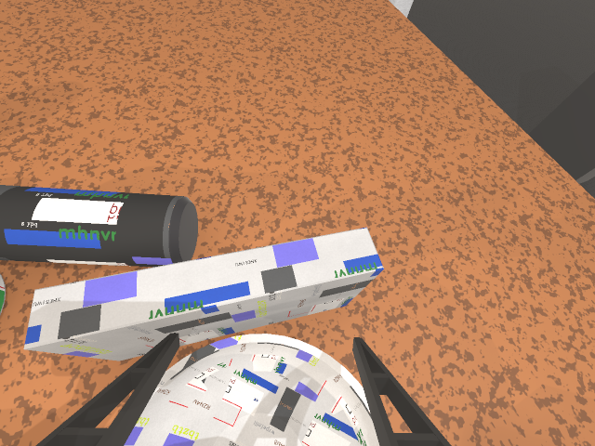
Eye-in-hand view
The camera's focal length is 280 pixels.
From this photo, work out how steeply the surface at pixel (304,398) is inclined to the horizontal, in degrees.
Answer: 43 degrees
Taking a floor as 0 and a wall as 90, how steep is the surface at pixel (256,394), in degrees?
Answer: 39 degrees
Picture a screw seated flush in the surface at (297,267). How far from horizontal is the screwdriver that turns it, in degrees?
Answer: 90 degrees
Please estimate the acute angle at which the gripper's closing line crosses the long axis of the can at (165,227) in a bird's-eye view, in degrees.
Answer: 0 degrees
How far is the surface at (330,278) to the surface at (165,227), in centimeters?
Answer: 11.4 centimeters
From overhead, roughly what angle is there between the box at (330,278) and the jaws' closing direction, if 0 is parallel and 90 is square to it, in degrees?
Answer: 15 degrees
